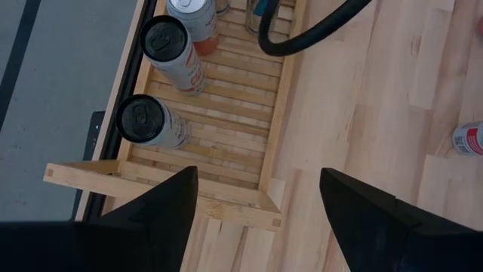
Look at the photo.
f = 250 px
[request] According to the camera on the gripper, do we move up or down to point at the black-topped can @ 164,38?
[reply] up
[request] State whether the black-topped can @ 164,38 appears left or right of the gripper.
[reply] left
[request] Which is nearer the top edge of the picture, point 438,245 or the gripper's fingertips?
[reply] the gripper's fingertips
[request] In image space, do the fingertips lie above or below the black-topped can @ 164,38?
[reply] below
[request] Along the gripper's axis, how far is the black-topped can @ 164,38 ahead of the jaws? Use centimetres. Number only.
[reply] 19.9
